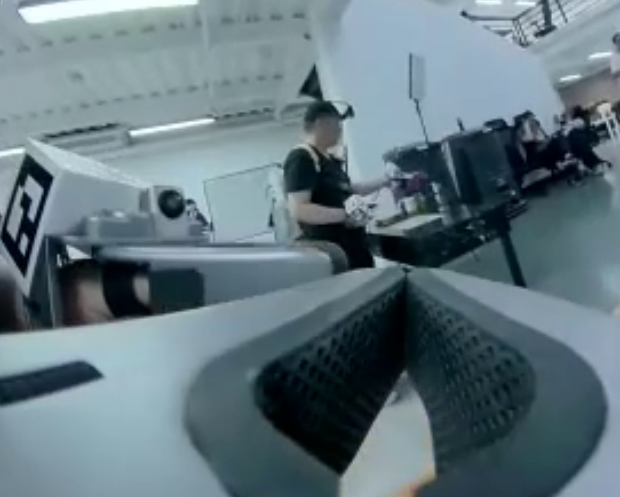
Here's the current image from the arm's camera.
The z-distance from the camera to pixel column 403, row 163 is 293.3cm.
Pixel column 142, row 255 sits 14.0cm from the camera.
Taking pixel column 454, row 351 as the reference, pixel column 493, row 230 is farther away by 142.2cm.
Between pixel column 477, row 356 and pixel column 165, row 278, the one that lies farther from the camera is pixel column 165, row 278.
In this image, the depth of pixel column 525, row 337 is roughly 6.5cm.
